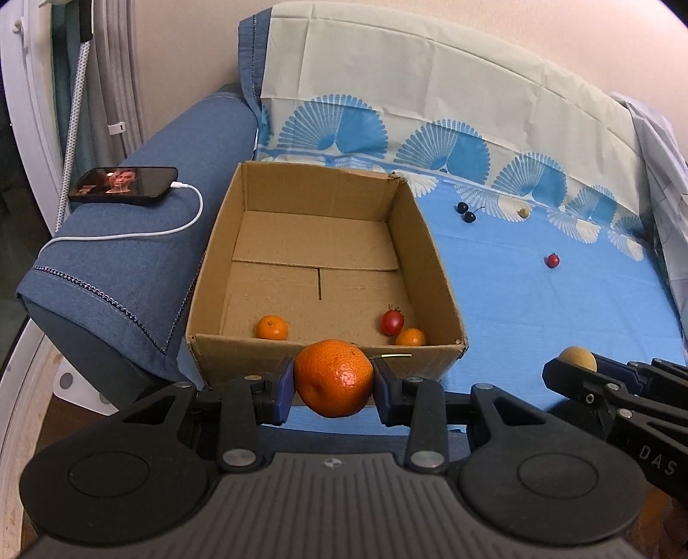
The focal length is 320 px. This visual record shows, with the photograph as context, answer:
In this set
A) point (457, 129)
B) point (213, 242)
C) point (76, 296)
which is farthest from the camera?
point (457, 129)

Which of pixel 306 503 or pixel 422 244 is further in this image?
pixel 422 244

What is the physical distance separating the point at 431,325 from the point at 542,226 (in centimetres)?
60.0

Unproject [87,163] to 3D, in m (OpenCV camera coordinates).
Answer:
(-0.685, -0.344, 0.639)

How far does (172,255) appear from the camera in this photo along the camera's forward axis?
35.2 cm

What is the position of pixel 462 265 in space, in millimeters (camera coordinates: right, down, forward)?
(244, -42, 585)

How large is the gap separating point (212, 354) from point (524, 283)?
1.942 feet

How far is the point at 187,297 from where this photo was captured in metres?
0.394

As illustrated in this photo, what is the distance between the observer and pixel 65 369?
70.8 cm

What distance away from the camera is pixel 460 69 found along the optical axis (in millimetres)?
617

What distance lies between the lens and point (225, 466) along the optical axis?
2.18 inches

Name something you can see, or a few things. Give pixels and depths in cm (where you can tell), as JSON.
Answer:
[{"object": "open cardboard box", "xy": [319, 305], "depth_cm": 45.0}, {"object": "blue patterned cloth", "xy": [537, 309], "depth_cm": 53.5}, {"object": "white charging cable", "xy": [173, 231]}, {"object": "phone", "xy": [124, 184], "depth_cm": 34.3}, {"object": "small tan fruit", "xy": [523, 212], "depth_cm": 74.6}, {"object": "red fruit", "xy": [552, 260], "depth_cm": 62.2}]

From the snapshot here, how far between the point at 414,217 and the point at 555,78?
2.287ft

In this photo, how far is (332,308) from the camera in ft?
1.472

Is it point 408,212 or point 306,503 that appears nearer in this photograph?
point 306,503

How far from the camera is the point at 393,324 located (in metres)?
0.412

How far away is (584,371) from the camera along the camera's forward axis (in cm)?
12.8

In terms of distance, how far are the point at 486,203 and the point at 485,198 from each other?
0.023 meters
